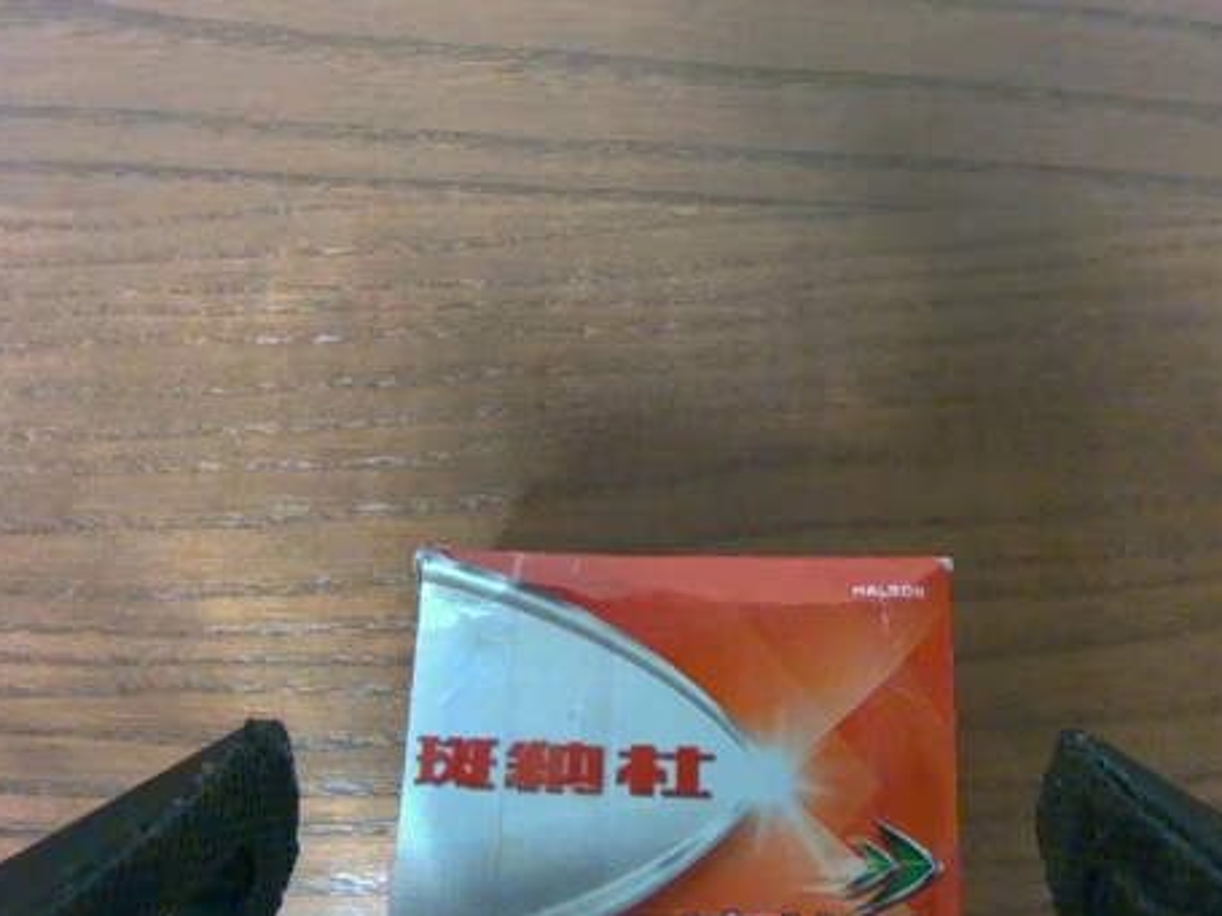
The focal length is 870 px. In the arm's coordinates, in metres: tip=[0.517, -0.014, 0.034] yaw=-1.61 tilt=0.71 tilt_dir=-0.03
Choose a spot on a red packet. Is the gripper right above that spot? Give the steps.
Red packet: at (683, 788)
Going straight down, the gripper lands at: (665, 794)
Offset right in the picture ~ 0.002 m
Offset up in the picture ~ 0.000 m
Picture right, in the arm's axes = (cos(yaw), sin(yaw)) = (cos(-1.61), sin(-1.61)) = (-0.039, -0.999)
Picture up, in the arm's axes = (-sin(yaw), cos(yaw)) = (0.999, -0.039)
Move = offset right * picture right + offset up * picture up = 0.002 * (-0.039, -0.999) + 0.000 * (0.999, -0.039) = (0.000, -0.002) m
New position = tip + move = (0.517, -0.014) + (0.000, -0.002) = (0.517, -0.016) m
Length of the move = sqrt(0.000**2 + (-0.002)**2) = 0.002 m
Lined up (within 0.02 m)? 0.002 < 0.02, so yes
